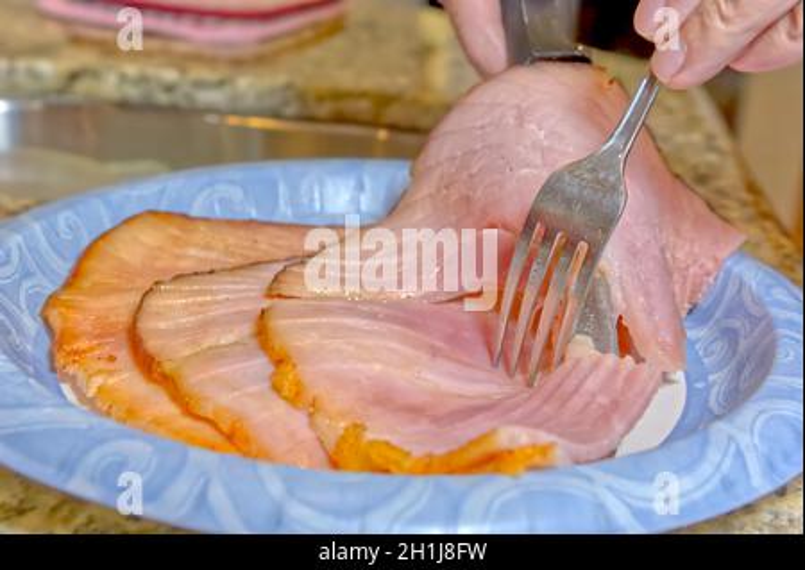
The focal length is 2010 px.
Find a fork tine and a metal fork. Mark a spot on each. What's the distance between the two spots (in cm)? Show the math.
Fork tine: at (516, 277), depth ≈ 63.3 cm
Metal fork: at (566, 245), depth ≈ 62.7 cm
Gap in the image plane ≈ 1.8 cm
Depth gap = 63.3 − 62.7 = 0.6 cm
Total distance = √(gap in the image plane² + depth gap²) = √(1.8² + 0.6²) = 1.9 cm
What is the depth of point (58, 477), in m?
0.54
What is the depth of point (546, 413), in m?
0.59
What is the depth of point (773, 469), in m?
0.57
